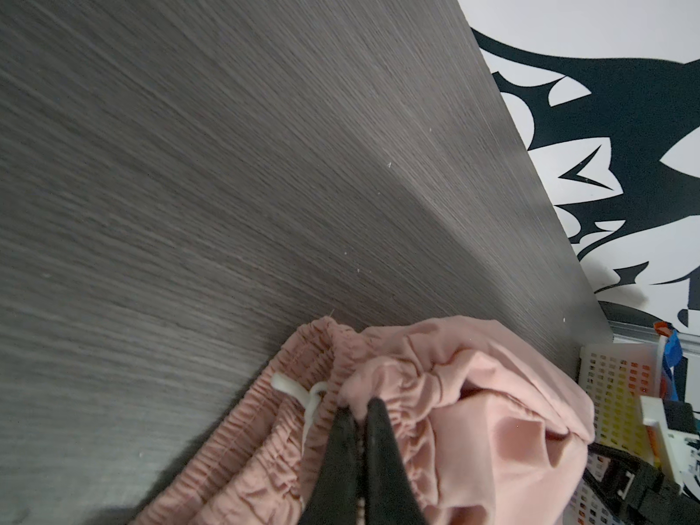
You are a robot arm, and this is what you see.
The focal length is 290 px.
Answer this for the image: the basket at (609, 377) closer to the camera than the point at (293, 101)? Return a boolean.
false
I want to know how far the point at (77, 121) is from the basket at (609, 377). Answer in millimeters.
Looks like 688 mm.
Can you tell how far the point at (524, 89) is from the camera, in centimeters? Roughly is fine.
Roughly 31 cm.
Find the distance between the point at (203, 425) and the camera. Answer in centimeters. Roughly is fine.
It's 14 cm away.
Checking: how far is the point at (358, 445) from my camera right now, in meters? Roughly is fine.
Close to 0.08 m.
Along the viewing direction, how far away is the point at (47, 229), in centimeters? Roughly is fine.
10 cm from the camera.
